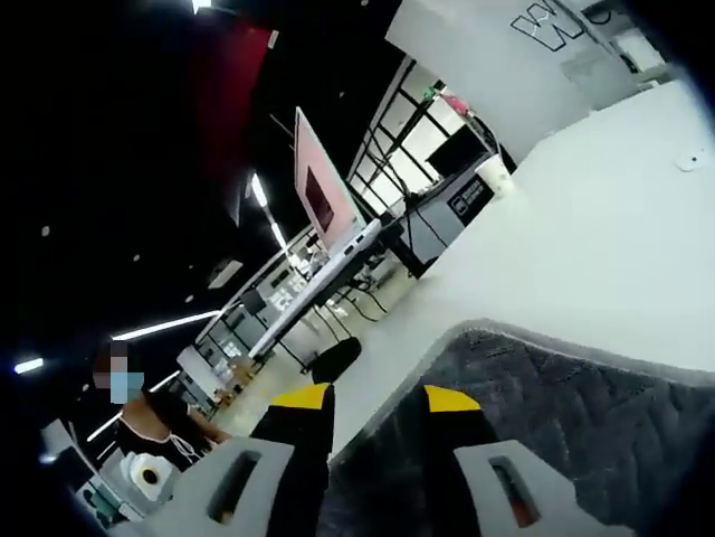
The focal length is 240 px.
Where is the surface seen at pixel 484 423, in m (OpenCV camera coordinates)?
(0.043, 0.054, 0.070)

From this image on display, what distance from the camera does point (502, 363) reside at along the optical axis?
121 millimetres

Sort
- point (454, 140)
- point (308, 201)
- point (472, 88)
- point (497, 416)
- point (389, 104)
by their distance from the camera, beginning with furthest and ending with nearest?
point (389, 104) > point (454, 140) > point (472, 88) > point (308, 201) > point (497, 416)

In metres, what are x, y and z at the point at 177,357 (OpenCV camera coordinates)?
(-5.835, 2.316, 4.992)

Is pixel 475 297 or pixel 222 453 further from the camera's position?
pixel 475 297

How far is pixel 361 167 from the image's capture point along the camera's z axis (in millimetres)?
5265

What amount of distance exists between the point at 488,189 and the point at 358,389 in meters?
2.327

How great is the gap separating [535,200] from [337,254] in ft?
1.065

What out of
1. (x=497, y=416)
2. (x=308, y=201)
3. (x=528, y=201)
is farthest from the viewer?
(x=308, y=201)

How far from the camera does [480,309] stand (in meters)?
0.215

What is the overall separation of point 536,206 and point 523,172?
0.924 ft

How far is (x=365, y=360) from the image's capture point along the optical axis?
1.032 ft

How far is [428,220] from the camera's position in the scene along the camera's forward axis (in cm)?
213.7

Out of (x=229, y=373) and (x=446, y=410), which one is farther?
(x=229, y=373)

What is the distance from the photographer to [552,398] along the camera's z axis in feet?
0.282

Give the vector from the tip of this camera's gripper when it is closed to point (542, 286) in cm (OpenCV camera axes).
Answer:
(13.4, -5.0, 3.5)

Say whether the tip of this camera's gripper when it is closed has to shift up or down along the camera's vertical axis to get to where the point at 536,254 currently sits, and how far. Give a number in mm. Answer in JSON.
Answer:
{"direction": "up", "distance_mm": 82}

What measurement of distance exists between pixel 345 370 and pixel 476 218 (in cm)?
40.5

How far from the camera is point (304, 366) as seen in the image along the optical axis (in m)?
3.417

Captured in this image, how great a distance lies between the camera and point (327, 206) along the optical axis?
43.8 cm

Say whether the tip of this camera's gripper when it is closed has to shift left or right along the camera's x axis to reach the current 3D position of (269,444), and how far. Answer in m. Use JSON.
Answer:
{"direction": "left", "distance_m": 0.043}

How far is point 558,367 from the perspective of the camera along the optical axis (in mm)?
91

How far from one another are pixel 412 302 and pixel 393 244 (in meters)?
0.168

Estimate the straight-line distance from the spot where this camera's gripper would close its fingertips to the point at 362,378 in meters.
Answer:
0.165

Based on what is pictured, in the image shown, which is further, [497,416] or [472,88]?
[472,88]

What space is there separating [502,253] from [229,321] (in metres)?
7.135

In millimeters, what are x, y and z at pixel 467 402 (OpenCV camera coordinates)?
(42, 53, 87)
